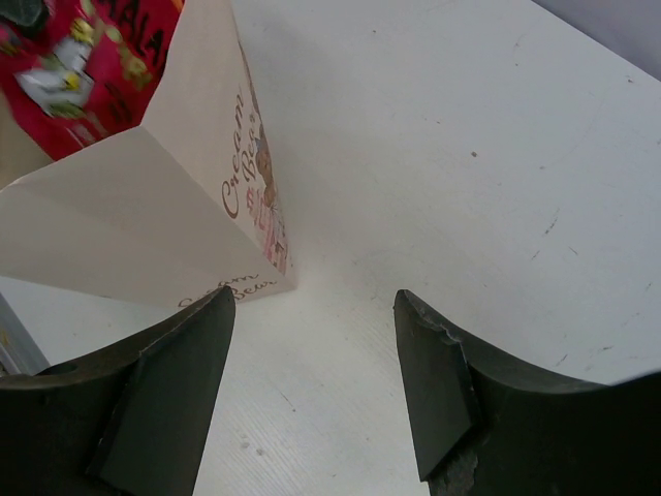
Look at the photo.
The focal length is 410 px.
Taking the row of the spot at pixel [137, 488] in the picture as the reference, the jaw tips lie above it.
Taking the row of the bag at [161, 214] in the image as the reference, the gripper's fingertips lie below it.
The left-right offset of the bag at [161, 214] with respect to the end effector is 79 mm to the left.
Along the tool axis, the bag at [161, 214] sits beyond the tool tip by 60 mm.
